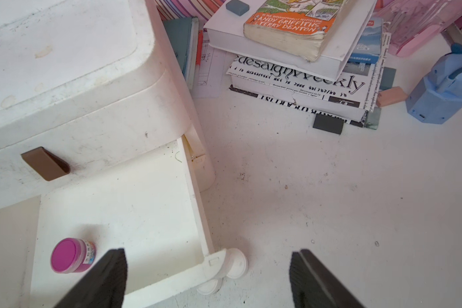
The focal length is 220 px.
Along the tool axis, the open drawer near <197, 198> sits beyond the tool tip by 0.116 m.
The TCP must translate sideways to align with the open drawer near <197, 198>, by 0.019 m to the left.
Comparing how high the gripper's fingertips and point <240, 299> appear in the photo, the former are higher.
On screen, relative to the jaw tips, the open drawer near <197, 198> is higher.
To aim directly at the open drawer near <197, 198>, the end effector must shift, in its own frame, down.
